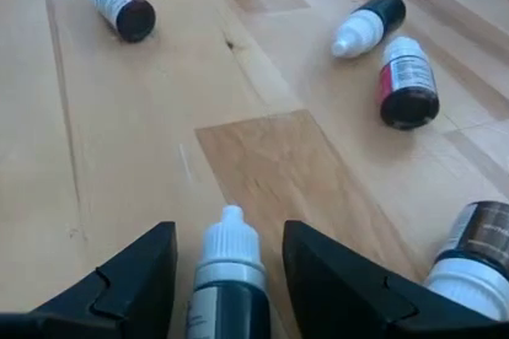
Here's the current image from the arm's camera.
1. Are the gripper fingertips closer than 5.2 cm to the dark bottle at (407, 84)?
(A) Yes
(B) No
(B)
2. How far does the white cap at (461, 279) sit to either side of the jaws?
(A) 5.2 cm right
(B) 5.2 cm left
(A)
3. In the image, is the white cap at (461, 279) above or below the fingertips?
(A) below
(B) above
(A)
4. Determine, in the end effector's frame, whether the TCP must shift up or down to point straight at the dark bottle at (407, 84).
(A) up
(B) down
(A)
